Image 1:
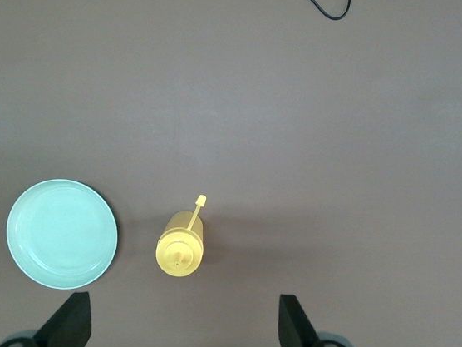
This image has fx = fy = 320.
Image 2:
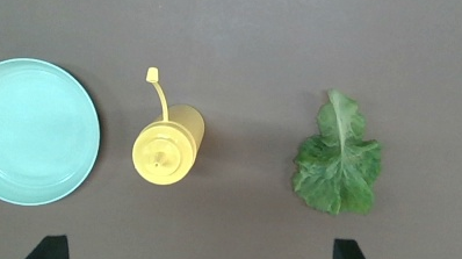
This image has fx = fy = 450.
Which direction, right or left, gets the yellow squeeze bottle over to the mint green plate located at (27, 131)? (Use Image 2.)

left

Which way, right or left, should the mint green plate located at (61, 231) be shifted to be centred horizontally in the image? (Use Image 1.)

right

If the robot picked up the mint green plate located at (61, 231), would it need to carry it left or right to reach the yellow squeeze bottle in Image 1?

right

